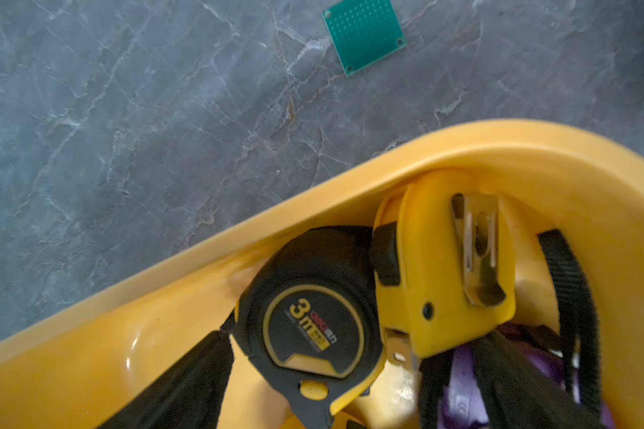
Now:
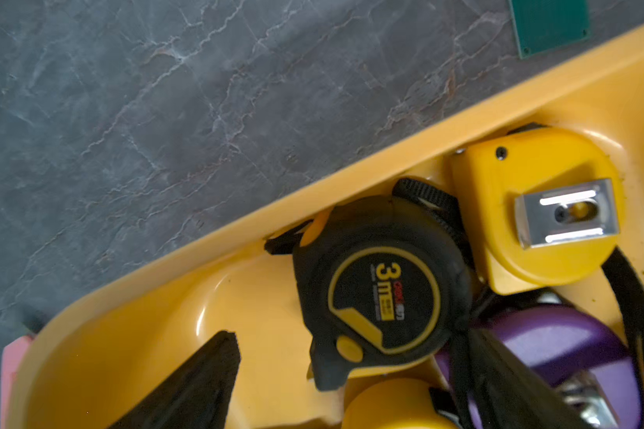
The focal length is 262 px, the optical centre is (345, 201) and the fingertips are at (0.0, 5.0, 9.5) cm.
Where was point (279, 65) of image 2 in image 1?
[150, 118]
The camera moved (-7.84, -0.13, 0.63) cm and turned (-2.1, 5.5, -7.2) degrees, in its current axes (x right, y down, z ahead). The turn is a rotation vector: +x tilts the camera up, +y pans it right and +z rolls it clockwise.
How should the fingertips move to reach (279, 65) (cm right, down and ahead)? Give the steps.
Same point in image 1: (150, 118)
Lens distortion: small
Without the rotation = (150, 118) rotated by (2.1, -5.5, 7.2) degrees = (119, 72)
Disparity in x = 119 - 279 = -160 px
Pixels from centre = 119 - 345 = -226 px
Depth = (focal length * move right - pixels from centre * move ahead) / disparity = (262 * (-7.84) - (-226) * 0.63) / (-160) = (-2054.08 - (-142.38)) / (-160) = -1911.7 / (-160) = 11.9 cm
Right of the camera: about -3.0 cm
Down from the camera: about -5.8 cm
From the fingertips = (right, down, depth) - fingertips = (-3.0, -5.8, 11.9) - (0.0, 5.0, 9.5) = (-3.0, -10.8, 2.4) cm
Between the fingers? no
